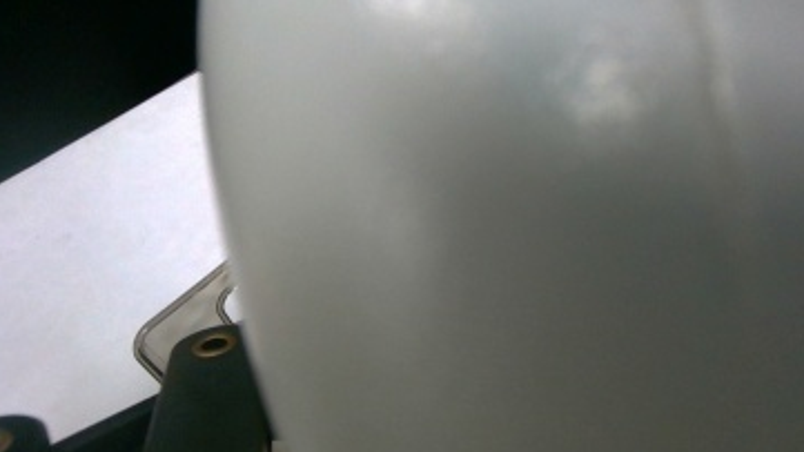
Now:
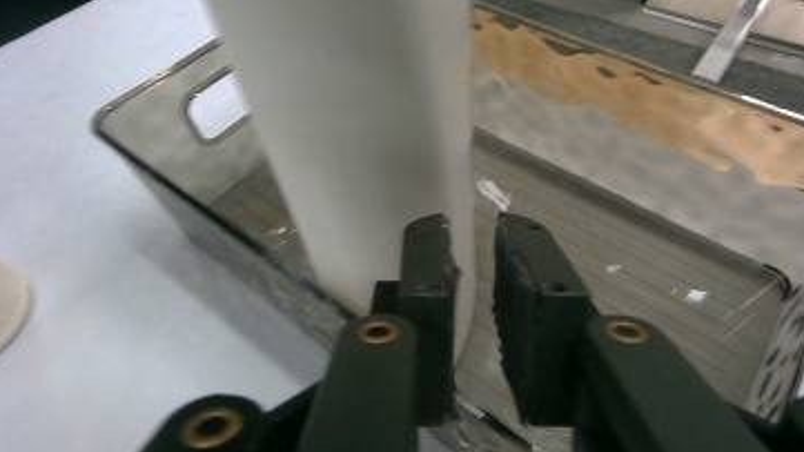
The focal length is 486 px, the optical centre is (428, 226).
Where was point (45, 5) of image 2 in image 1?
[56, 124]
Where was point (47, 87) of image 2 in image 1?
[60, 227]
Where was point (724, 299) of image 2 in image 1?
out of view
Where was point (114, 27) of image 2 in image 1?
[128, 157]
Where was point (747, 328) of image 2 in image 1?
out of view
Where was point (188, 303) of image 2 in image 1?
out of view
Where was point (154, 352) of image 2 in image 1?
out of view
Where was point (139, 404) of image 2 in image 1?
out of view
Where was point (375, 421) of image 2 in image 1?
on the gripper
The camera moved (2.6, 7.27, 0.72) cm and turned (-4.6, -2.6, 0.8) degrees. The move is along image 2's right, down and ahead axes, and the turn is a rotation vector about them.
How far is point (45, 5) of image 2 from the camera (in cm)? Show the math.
In image 1: (56, 124)
Lens distortion: small
With the camera's turn undone = (56, 124) rotated by (4.6, 2.6, -0.8) degrees = (81, 92)
Parallax in y = 92 - 5 = 87 px
Pixels from centre = 92 - 226 = -134 px
Depth = (focal length · move down - pixels from centre · move ahead) / parallax = (486 · 7.27 - (-134) · 0.72) / 87 = (3533.22 - (-96.48)) / 87 = 3629.7 / 87 = 41.7 cm
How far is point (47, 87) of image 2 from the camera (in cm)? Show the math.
In image 1: (60, 227)
Lens distortion: small
With the camera's turn undone = (60, 227) rotated by (4.6, 2.6, -0.8) degrees = (92, 193)
Parallax in y = 193 - 87 = 106 px
Pixels from centre = 193 - 226 = -33 px
Depth = (focal length · move down - pixels from centre · move ahead) / parallax = (486 · 7.27 - (-33) · 0.72) / 106 = (3533.22 - (-23.76)) / 106 = 3556.98 / 106 = 33.6 cm
